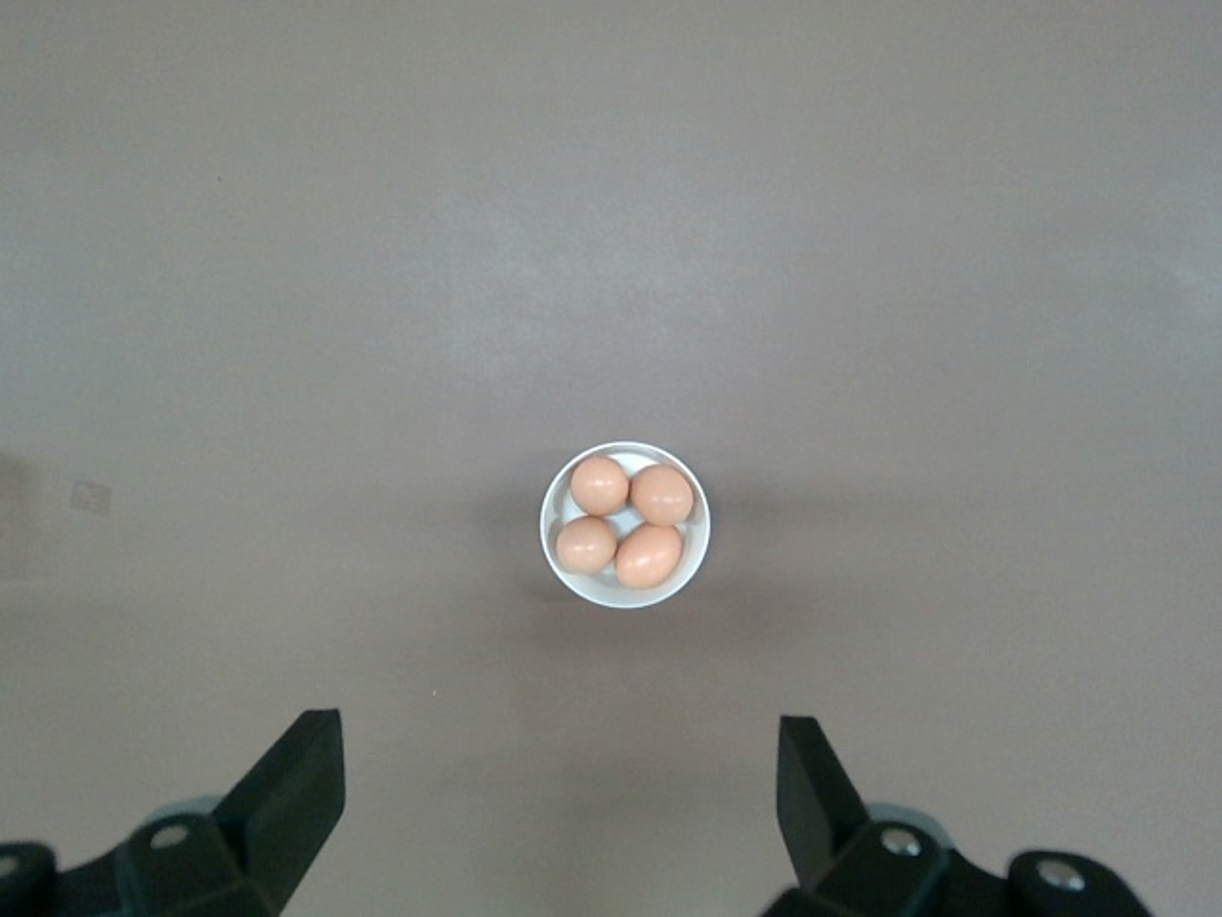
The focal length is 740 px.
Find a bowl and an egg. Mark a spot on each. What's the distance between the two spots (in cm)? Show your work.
Bowl: at (600, 587), depth ≈ 53.4 cm
Egg: at (646, 558), depth ≈ 51.9 cm
Offset across the image ≈ 4.0 cm
Depth offset = 53.4 − 51.9 = 1.5 cm
Total distance = √(offset across the image² + depth offset²) = √(4.0² + 1.5²) = 4.3 cm
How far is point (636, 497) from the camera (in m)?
0.525
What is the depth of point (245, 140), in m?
0.535
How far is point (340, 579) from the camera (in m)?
0.575
